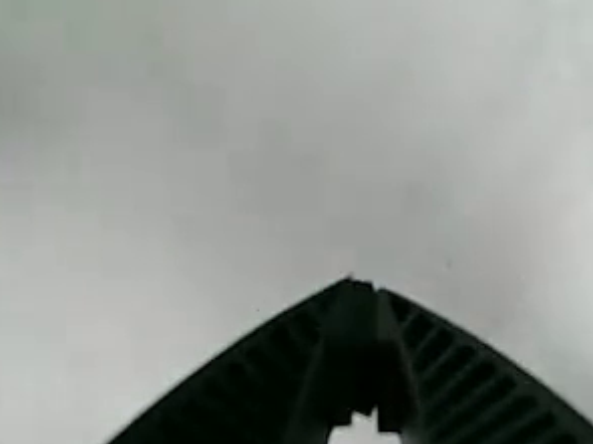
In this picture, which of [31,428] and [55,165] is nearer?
[55,165]

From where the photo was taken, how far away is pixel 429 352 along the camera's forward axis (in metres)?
0.118

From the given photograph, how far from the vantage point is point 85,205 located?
18.9 centimetres

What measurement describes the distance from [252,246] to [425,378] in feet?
0.289

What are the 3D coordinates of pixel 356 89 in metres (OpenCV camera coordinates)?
(0.011, -0.025, 0.171)

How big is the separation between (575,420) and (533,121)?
87 mm

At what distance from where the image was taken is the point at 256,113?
17.5 centimetres

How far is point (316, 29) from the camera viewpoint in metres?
0.164

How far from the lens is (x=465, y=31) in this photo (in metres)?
0.163

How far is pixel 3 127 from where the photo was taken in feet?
0.585

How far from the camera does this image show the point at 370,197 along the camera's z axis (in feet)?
0.612

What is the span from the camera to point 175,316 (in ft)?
0.679

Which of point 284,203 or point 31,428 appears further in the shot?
point 31,428

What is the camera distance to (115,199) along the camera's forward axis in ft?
0.617

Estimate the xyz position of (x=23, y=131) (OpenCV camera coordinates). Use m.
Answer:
(-0.051, -0.017, 0.179)

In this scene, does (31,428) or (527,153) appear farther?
(31,428)

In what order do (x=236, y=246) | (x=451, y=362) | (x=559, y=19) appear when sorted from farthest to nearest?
(x=236, y=246) → (x=559, y=19) → (x=451, y=362)

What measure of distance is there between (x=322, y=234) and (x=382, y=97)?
0.115ft

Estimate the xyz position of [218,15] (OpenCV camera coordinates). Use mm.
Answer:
(-14, -37, 163)

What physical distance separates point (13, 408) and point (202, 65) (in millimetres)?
103

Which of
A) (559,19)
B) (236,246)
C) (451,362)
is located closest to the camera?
(451,362)

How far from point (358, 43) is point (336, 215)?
40 mm
